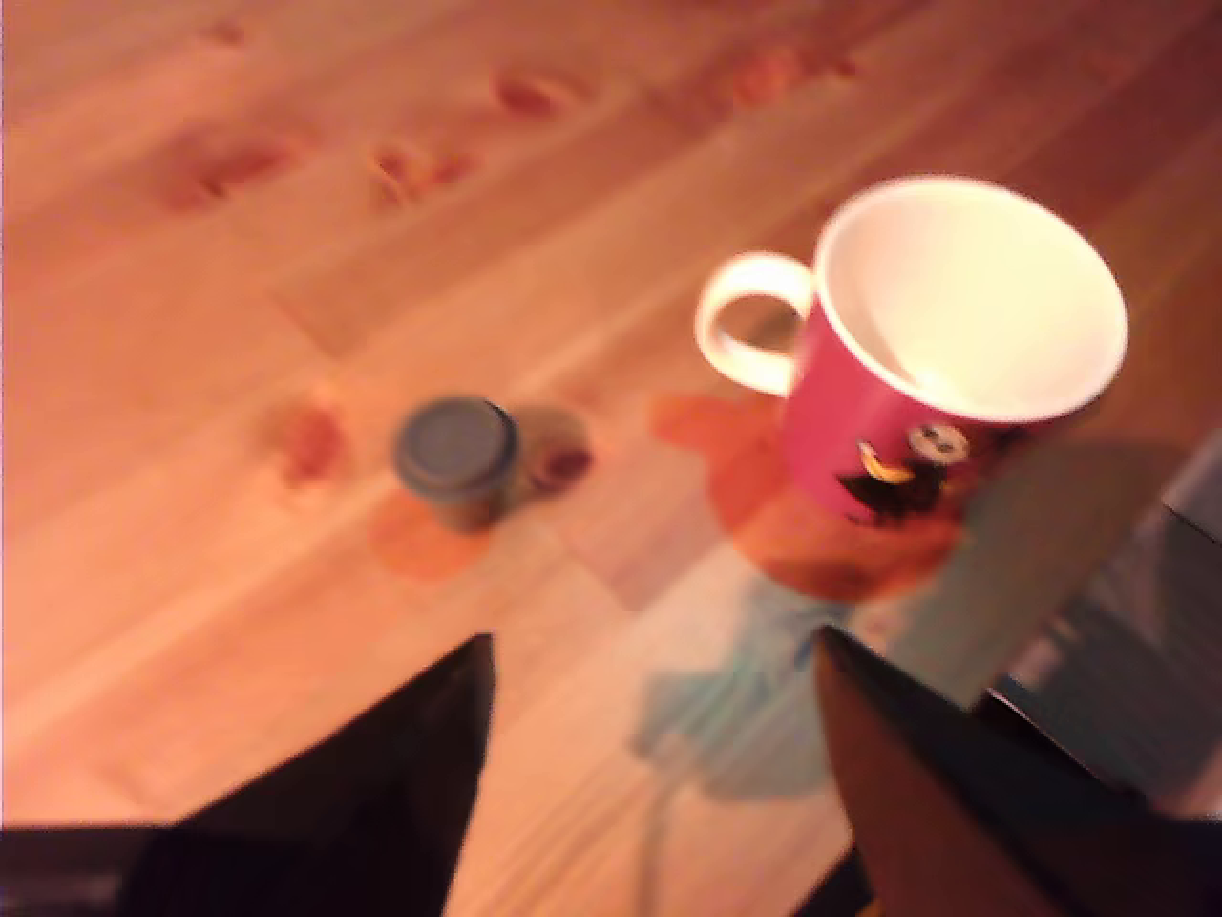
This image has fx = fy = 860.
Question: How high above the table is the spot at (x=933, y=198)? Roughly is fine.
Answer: 3 inches.

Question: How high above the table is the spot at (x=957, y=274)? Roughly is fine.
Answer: 2 inches.

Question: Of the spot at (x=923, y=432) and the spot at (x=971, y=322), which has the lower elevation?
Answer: The spot at (x=971, y=322).

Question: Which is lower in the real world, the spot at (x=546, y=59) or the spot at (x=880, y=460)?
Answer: The spot at (x=546, y=59).

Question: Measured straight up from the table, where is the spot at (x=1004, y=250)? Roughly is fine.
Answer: 3 inches.

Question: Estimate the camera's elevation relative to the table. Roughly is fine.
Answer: 10 inches.

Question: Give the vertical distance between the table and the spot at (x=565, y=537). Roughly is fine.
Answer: 0 inches.

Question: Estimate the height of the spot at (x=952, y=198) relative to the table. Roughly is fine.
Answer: 3 inches.

